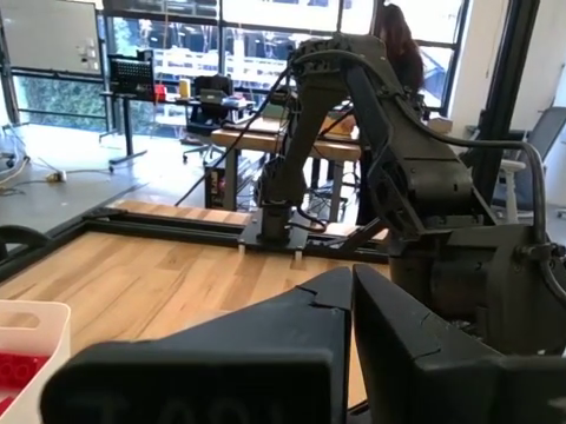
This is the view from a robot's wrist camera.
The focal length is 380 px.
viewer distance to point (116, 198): 129.7 inches
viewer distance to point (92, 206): 122.0 inches
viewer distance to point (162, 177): 154.3 inches
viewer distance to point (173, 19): 161.7 inches
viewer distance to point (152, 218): 32.2 inches
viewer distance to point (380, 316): 2.8 inches
